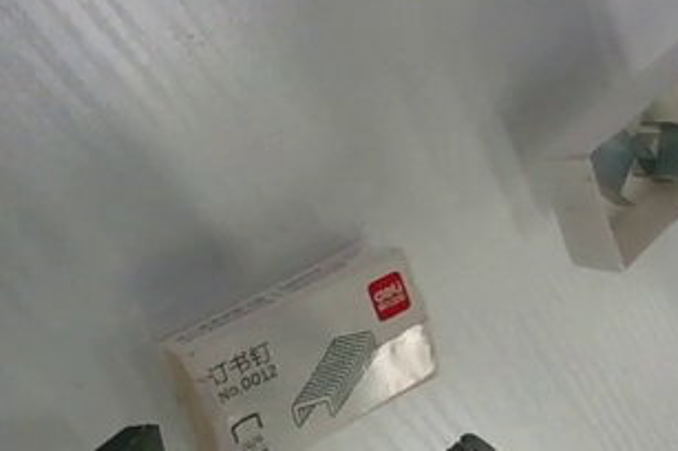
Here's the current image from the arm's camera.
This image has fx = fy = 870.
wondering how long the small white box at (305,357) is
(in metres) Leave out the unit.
0.054
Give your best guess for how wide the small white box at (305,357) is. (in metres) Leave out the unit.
0.031
